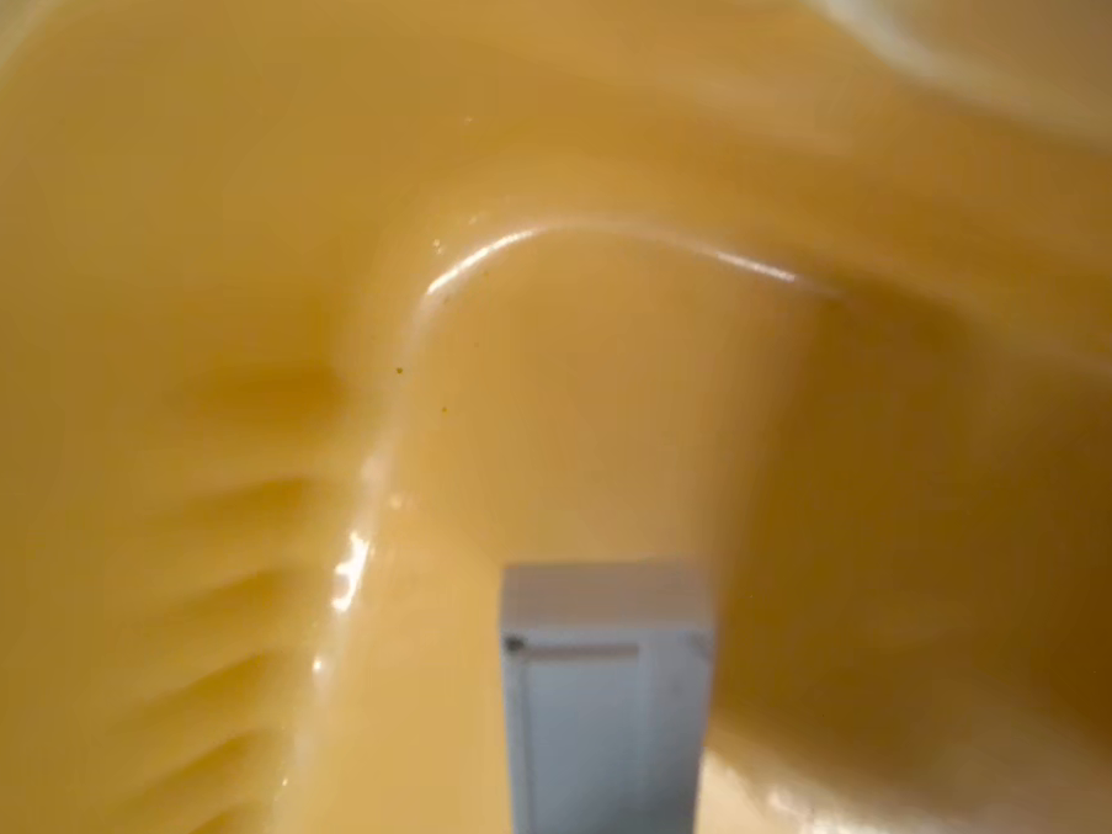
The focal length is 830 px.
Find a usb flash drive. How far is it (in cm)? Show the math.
Position in the image: (602, 734)
Edges: (509, 784), (697, 784)
Size in the image = 697 - 509 = 188 px
True size ≈ 1.7 cm
Depth = focal length · true size / size in the image = 830 · 1.7 / 188 = 7.5 cm
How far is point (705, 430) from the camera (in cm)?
10.7
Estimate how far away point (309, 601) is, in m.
0.124
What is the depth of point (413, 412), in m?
0.119
